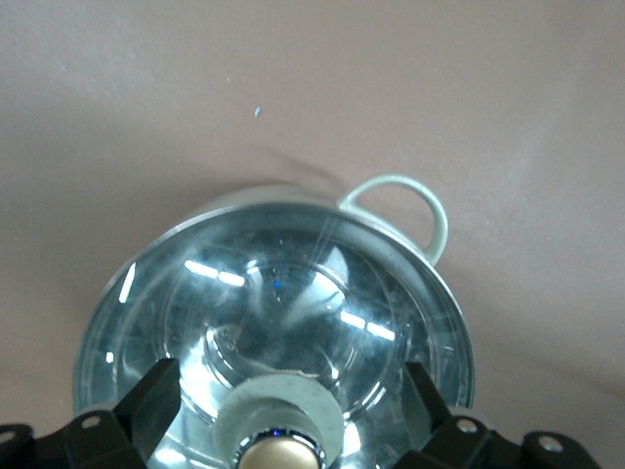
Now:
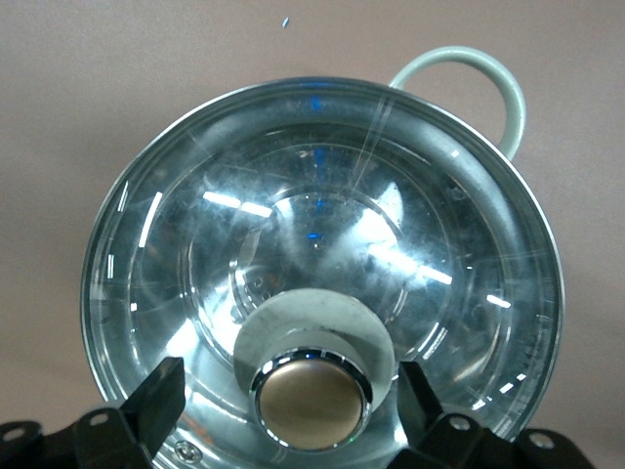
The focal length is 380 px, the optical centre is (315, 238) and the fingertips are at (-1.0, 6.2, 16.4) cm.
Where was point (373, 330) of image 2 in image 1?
[328, 404]
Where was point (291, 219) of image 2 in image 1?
[259, 287]
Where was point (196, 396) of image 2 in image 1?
[166, 449]
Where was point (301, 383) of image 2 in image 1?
[272, 457]
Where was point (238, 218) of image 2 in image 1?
[215, 286]
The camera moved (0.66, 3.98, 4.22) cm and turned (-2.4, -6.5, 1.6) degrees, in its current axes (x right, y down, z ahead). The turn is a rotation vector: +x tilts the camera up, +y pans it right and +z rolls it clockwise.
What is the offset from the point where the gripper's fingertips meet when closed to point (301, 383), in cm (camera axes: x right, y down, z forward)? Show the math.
In image 1: (272, 457)
Lens distortion: small
Corrected for the turn = (272, 457) rotated by (2.4, 6.5, -1.6) degrees = (322, 436)
Disparity in y = 436 - 383 = 53 px
Pixels from centre = 436 - 238 = 198 px
Depth = (focal length · move down - pixels from centre · move ahead) / disparity = (380 · 3.98 - 198 · 4.22) / 53 = (1512.4 - 835.56) / 53 = 676.84 / 53 = 12.8 cm
Right of the camera = (x - centre x) · depth / focal length = (301 - 315) · 12.8 / 380 = -0.5 cm
Down from the camera = (y - centre y) · depth / focal length = (383 - 238) · 12.8 / 380 = 4.9 cm
From the fingertips = (right, down, depth) - fingertips = (-0.5, 4.9, 12.8) - (-1.0, 6.2, 16.4) = (0.5, -1.3, -3.6) cm
Between the fingers? maybe
